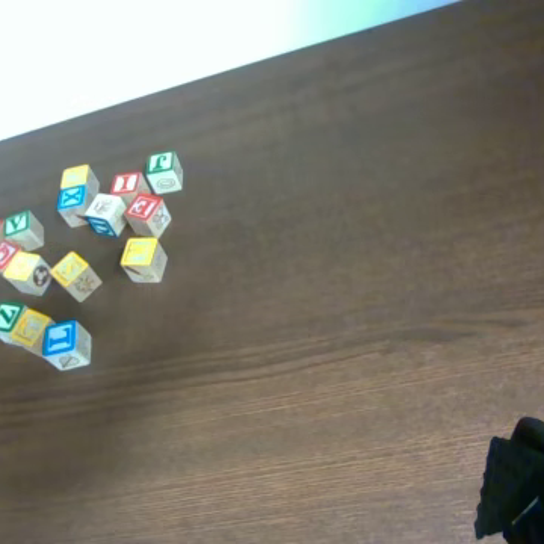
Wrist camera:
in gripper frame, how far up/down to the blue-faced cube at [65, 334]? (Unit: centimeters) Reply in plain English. You'd move 15.4 centimeters down.
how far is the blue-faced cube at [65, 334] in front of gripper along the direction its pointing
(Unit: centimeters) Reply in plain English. Roughly 28.8 centimeters ahead of the tips.
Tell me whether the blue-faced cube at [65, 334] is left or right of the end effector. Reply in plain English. Going by the photo, left.
